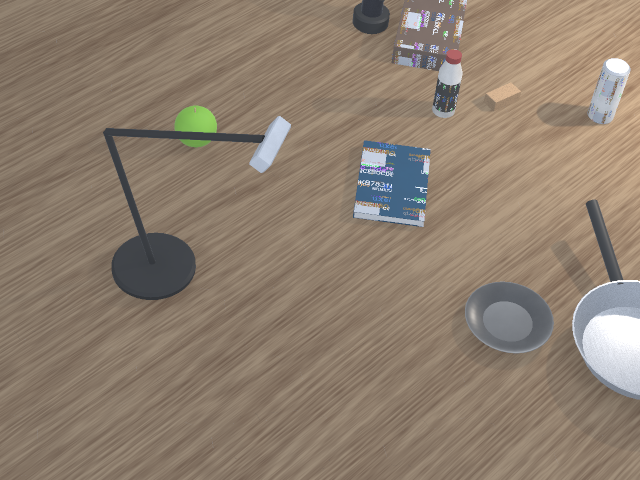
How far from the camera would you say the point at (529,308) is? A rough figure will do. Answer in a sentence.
Along the camera's viewing axis, the point at (529,308) is 6 ft out.

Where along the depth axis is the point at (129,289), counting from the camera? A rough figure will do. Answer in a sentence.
The point at (129,289) is at a depth of 6 ft.

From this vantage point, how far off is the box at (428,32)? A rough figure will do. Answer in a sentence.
From the lens, the box at (428,32) is about 8 ft away.

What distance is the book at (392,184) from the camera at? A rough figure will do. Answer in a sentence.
The distance between the lens and the book at (392,184) is 7 ft.

